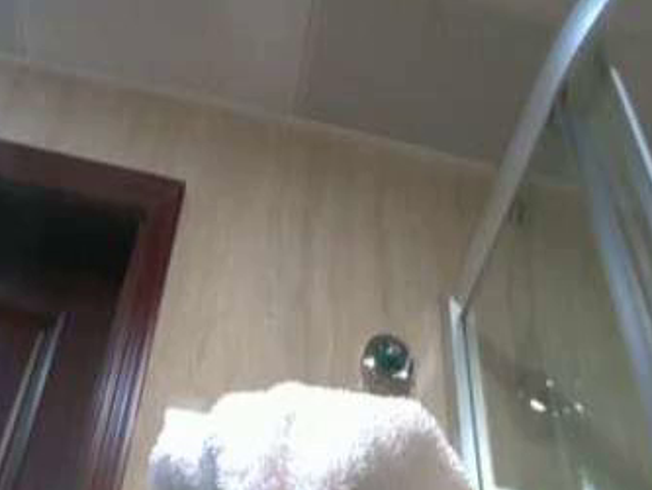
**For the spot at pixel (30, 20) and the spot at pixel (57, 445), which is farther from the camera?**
The spot at pixel (30, 20)

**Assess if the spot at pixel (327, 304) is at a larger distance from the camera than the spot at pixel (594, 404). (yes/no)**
Yes

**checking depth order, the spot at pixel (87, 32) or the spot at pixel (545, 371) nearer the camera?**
The spot at pixel (545, 371)

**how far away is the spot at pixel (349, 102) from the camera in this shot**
144 cm

